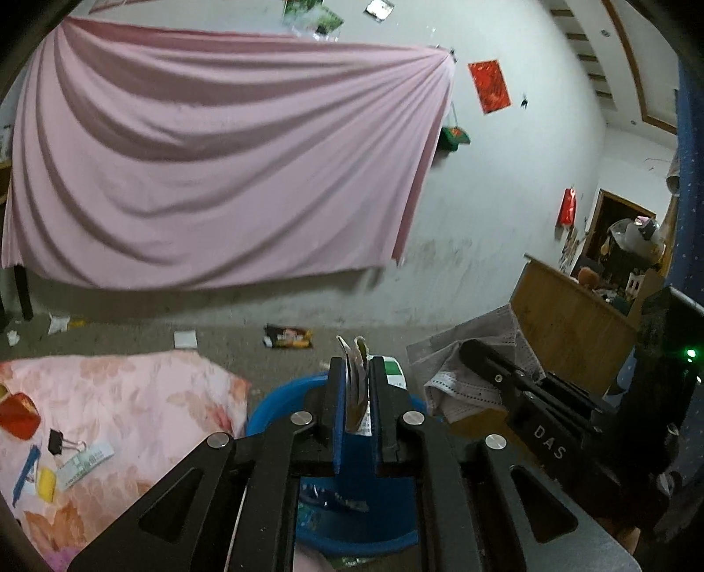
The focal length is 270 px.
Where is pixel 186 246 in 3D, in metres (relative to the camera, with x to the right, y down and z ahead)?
(-0.579, -0.175, 0.802)

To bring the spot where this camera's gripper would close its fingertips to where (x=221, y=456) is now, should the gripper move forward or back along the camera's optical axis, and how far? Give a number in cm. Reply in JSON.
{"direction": "back", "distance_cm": 7.4}

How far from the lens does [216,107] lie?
0.651 meters

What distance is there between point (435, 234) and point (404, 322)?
1.839 feet

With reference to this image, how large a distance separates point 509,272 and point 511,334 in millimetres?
2102

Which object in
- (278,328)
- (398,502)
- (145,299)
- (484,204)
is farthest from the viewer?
(484,204)

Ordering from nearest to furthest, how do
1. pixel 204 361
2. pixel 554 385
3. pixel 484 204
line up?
pixel 554 385, pixel 204 361, pixel 484 204

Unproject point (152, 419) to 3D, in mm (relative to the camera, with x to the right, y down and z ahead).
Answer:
(-189, 115, 183)

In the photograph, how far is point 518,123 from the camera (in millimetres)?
1255

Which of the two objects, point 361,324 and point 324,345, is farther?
point 361,324

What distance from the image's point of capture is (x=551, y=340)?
566mm

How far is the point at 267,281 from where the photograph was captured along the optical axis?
111.4cm

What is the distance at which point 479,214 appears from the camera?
1.465m

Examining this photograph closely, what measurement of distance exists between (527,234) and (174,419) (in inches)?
92.36

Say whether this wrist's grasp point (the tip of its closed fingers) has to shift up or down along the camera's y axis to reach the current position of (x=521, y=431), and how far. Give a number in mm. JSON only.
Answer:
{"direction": "down", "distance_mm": 32}

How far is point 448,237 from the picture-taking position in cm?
144.2

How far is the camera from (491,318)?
0.551ft

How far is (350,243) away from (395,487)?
915mm

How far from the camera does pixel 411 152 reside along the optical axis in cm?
100.8

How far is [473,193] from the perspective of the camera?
1367 millimetres

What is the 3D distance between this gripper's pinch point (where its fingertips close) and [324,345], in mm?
1135

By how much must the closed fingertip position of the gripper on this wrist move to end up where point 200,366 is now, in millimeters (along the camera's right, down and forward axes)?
(-192, 52, 163)

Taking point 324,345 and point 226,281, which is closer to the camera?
point 226,281

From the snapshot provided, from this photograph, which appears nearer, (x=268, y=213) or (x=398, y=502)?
(x=398, y=502)

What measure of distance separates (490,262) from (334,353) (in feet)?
4.202

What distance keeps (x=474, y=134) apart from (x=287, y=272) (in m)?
1.220

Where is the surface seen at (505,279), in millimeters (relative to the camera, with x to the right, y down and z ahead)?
(1226, -143, 1930)
